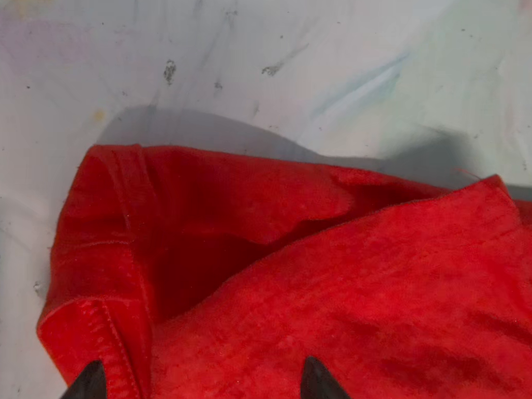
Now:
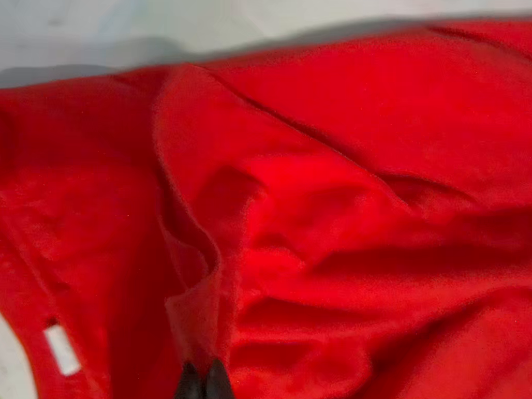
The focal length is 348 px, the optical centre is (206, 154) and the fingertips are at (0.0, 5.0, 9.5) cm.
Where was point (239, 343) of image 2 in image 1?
out of view
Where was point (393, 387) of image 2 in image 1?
out of view
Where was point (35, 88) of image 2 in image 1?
[235, 159]
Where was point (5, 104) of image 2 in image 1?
[188, 167]
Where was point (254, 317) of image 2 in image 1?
out of view
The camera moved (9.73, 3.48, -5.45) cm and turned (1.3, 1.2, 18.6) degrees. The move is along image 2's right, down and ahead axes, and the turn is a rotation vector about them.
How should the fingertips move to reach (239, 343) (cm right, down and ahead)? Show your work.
Same point in image 1: out of view, so can't triangulate
Depth by eye ≈ 19.2 cm
Right of the camera ≈ 1.8 cm
Down from the camera ≈ 9.7 cm
From the fingertips = (right, down, depth) − fingertips = (1.8, 9.7, 19.2) − (0.0, 5.0, 9.5) = (1.8, 4.7, 9.7) cm
Between the fingers? no
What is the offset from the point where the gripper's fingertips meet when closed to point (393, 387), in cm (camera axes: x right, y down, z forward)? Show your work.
Same point in image 1: out of view, so can't triangulate
Depth by eye ≈ 19.7 cm
Right of the camera ≈ 10.6 cm
Down from the camera ≈ 12.3 cm
From the fingertips = (right, down, depth) − fingertips = (10.6, 12.3, 19.7) − (0.0, 5.0, 9.5) = (10.6, 7.3, 10.2) cm
Between the fingers? no
